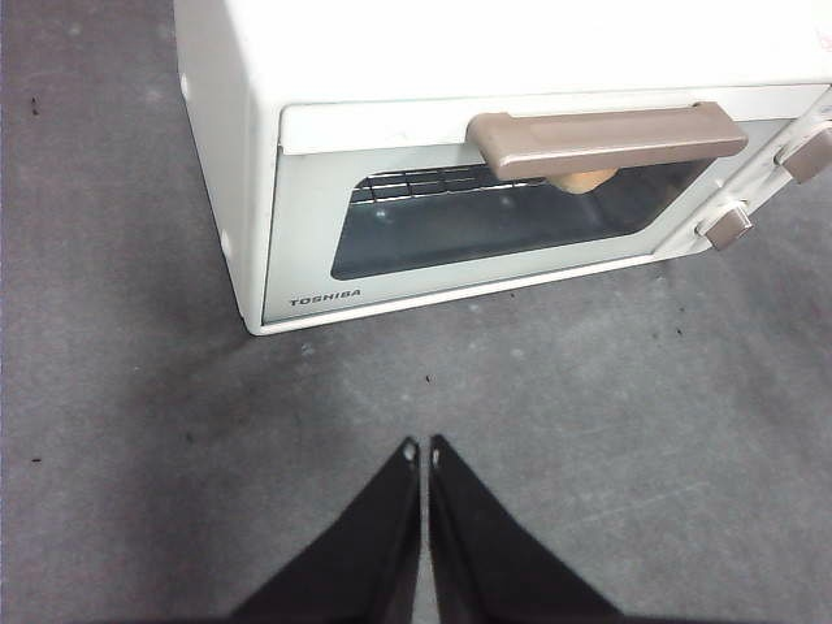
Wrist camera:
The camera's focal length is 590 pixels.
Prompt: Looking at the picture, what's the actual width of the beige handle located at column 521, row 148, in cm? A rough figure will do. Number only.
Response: 2

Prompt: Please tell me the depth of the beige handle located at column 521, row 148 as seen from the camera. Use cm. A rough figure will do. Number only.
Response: 22

